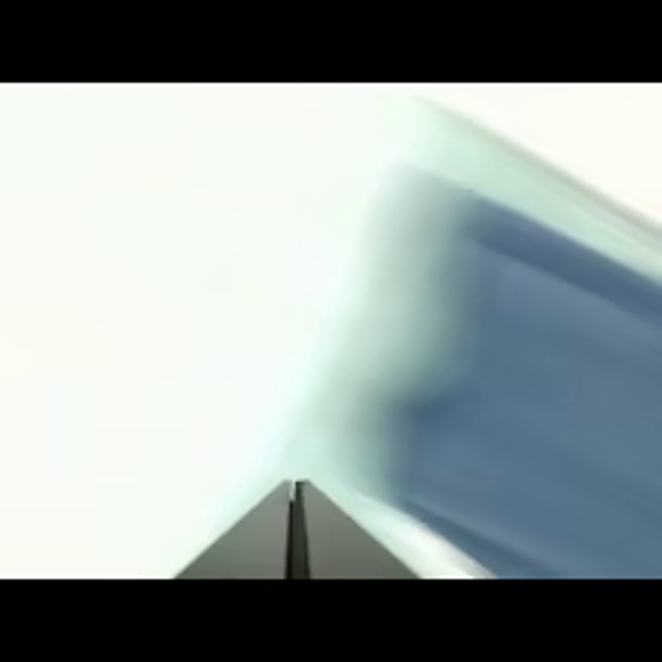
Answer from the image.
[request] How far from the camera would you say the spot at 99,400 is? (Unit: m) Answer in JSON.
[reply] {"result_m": 0.461}
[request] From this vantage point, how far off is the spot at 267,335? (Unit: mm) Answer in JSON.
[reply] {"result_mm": 440}
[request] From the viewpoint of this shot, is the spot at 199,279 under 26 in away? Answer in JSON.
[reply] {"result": true}
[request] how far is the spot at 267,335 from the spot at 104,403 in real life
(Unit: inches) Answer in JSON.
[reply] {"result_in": 4.8}
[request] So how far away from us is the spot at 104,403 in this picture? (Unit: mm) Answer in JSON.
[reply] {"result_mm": 461}
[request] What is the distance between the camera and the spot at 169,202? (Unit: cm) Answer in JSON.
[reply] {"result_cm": 44.3}
